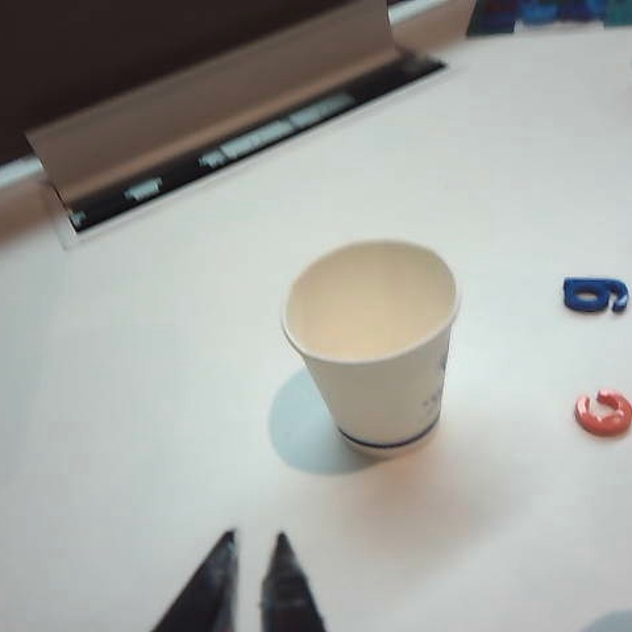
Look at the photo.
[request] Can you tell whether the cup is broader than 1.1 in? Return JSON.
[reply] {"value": true}
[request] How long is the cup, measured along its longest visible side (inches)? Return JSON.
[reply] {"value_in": 3.7}
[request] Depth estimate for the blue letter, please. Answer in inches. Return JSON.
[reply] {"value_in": 13.0}
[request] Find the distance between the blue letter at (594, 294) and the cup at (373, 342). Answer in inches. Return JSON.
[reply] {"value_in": 5.2}
